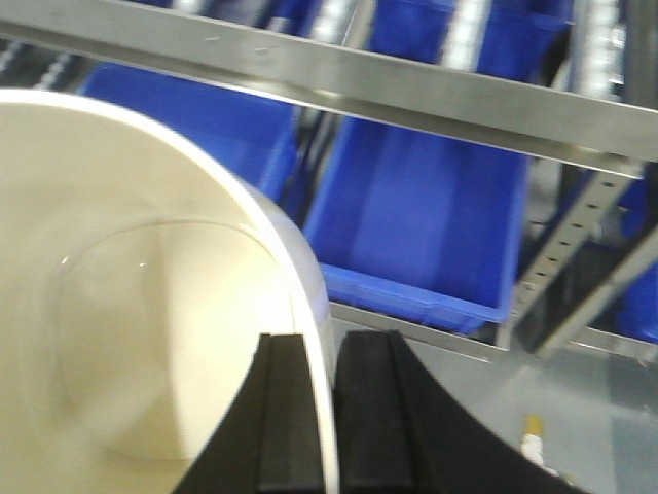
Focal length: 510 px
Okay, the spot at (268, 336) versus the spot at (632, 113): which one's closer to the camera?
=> the spot at (268, 336)
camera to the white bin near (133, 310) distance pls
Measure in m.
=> 0.172 metres
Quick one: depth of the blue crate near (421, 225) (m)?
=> 1.088 metres
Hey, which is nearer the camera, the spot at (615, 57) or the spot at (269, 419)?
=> the spot at (269, 419)
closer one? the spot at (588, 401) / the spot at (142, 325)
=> the spot at (142, 325)
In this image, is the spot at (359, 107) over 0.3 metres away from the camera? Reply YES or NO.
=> YES
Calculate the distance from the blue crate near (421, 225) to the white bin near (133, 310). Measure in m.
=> 0.955 metres
